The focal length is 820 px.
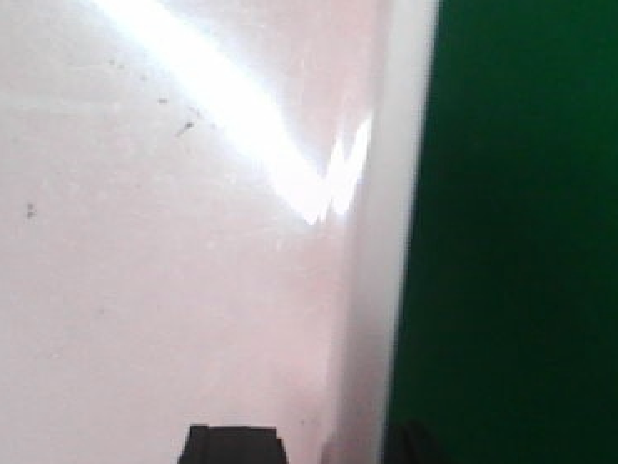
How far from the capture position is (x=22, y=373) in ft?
0.687

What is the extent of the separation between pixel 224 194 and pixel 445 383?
12.2cm

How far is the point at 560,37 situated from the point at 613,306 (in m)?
0.110

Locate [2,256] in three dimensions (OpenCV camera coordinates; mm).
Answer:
(-77, 6, 208)

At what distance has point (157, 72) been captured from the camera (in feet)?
0.717

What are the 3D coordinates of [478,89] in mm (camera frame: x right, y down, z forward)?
(67, -56, 330)

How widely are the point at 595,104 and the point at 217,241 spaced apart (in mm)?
176

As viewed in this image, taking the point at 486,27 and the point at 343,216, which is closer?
the point at 343,216

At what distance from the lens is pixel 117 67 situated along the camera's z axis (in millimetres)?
216

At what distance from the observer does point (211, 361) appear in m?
0.221

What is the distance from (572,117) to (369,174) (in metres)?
0.130

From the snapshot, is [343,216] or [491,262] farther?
[491,262]

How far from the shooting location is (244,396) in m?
0.225

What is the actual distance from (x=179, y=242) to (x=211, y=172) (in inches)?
0.81

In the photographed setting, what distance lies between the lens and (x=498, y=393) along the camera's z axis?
29.3 centimetres

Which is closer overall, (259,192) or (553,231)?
(259,192)

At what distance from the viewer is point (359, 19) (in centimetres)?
22.5

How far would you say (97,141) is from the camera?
0.693 ft

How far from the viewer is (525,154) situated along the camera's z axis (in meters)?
0.320

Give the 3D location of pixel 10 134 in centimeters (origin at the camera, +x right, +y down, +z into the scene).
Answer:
(-7.4, -2.4, 20.7)

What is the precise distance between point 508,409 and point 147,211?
0.498ft
